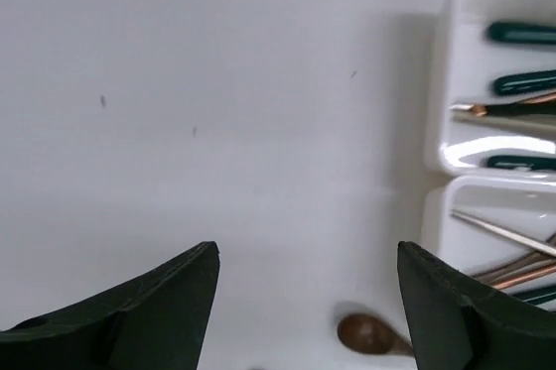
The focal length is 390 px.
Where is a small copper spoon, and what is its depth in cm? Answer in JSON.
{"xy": [362, 332], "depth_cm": 31.8}
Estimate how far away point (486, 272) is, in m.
0.319
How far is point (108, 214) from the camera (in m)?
0.335
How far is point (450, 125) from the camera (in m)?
0.321
